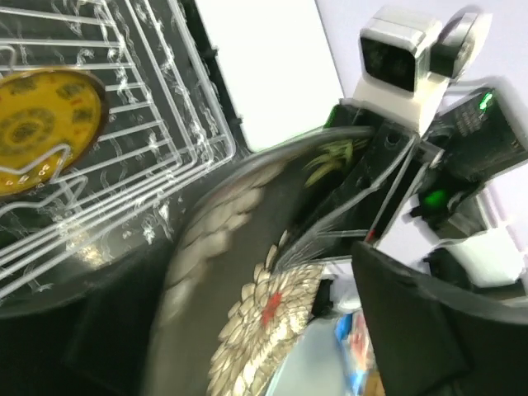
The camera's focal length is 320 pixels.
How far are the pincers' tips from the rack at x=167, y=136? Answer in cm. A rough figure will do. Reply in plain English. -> The Euclidean distance from the gripper fingertips to the rack is 44 cm.
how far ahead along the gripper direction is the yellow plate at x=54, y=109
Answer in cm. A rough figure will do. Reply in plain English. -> Along the gripper's pointing direction, the yellow plate lies ahead of the fingertips by 16 cm.
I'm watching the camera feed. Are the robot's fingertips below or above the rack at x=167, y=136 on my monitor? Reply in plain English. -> The robot's fingertips appear below the rack at x=167, y=136 in the photo.
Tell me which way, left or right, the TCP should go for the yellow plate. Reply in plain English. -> Measured against the claw, the yellow plate lies left.
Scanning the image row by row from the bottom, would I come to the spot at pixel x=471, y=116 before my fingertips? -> No.
